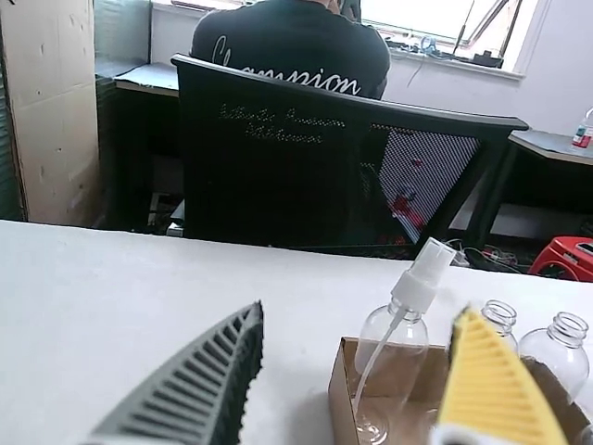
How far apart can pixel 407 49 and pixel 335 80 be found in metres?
1.53

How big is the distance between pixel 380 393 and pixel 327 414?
50 millimetres

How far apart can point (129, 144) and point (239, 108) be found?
1.38m

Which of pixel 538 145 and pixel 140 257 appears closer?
pixel 140 257

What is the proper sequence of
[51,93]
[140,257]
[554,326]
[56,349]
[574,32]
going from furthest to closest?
[574,32]
[51,93]
[140,257]
[56,349]
[554,326]

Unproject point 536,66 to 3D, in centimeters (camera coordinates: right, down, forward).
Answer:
(123.6, -81.6, 217.5)

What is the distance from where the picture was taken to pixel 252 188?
628 millimetres

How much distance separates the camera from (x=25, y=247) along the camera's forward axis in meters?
0.43

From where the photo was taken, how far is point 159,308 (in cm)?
37.8

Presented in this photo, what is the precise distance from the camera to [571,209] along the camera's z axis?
2.10 metres

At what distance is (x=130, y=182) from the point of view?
5.940 feet

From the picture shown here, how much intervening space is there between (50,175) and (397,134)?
37.37 inches

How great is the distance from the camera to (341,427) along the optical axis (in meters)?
0.27

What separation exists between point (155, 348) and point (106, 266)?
0.13m

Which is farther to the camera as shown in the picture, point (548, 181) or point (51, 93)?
point (548, 181)

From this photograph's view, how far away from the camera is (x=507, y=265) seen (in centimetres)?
202.6

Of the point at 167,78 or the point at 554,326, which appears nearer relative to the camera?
the point at 554,326

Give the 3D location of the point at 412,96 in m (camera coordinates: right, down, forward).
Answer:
(0.608, -0.670, 2.221)

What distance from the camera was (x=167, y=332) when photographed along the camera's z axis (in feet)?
1.15

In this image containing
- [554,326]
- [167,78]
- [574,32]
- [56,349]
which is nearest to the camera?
[554,326]

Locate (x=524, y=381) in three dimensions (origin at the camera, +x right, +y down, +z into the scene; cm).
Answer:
(5.0, 3.5, 9.2)

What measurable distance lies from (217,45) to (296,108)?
0.45 metres

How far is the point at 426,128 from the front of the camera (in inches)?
21.48
